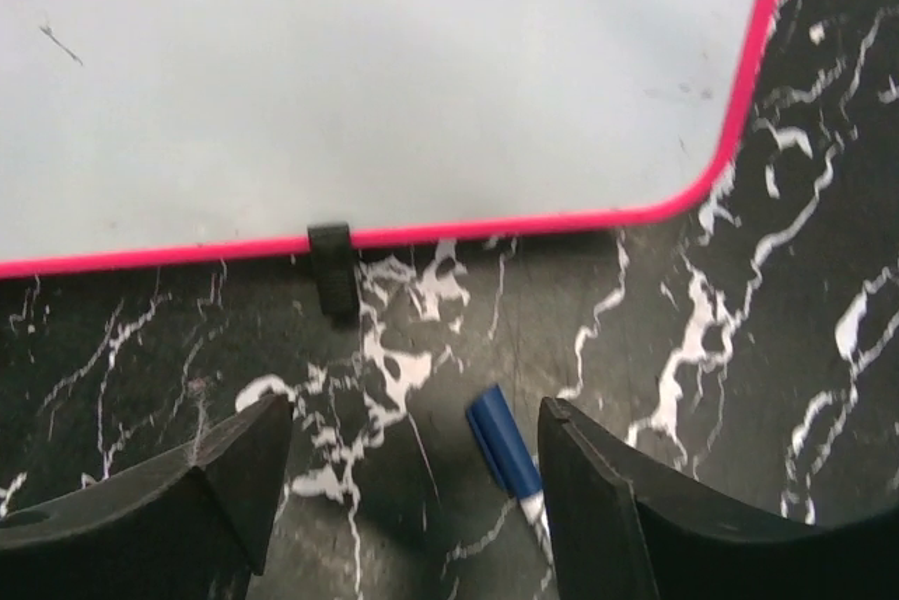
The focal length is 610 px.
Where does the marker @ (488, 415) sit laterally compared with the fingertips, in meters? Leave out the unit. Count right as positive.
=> +0.025
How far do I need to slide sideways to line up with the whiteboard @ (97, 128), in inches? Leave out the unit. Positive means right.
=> -3.5
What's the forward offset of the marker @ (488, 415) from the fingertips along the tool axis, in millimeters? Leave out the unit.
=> 36
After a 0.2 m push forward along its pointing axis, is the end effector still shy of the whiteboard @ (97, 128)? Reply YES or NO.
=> NO
